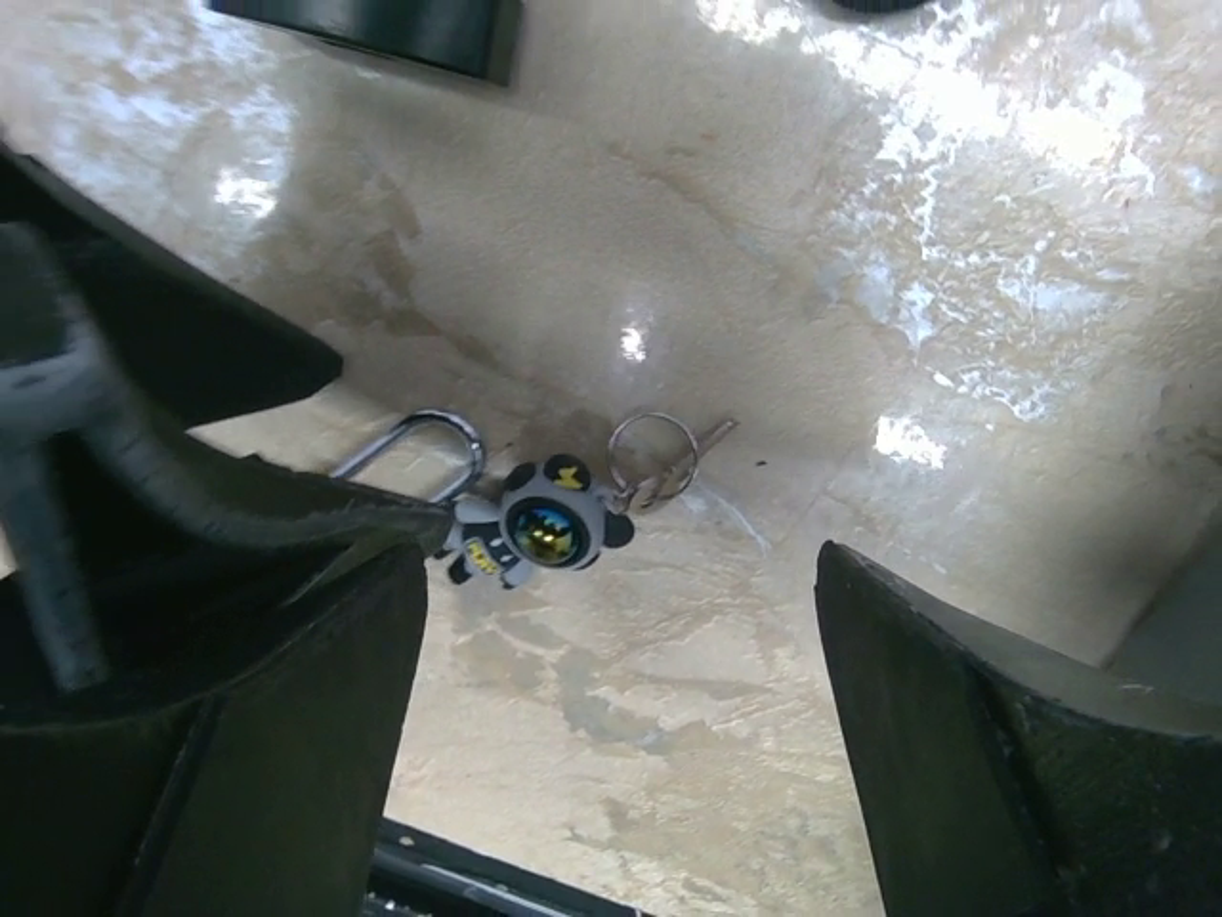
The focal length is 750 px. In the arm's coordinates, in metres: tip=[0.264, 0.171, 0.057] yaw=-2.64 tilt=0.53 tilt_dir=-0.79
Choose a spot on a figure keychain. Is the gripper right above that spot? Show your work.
Figure keychain: pixel (554, 516)
Spot straight below the gripper: (650, 473)
Offset right in the picture ≈ -0.020 m
Offset up in the picture ≈ -0.005 m
Picture right, in the arm's axes = (cos(yaw), sin(yaw)) = (cos(-2.64), sin(-2.64)) = (-0.877, -0.481)
Picture up, in the arm's axes = (-sin(yaw), cos(yaw)) = (0.481, -0.877)
Move = offset right × picture right + offset up × picture up = -0.020 × (-0.877, -0.481) + (-0.005) × (0.481, -0.877) = (0.015, 0.014) m
Goal = tip + move = (0.264, 0.171) + (0.015, 0.014) = (0.279, 0.185) m
Distance to move = √(0.015² + 0.014²) = 0.021 m
Lined up (within 0.02 m)? 0.021 ≥ 0.02, so no
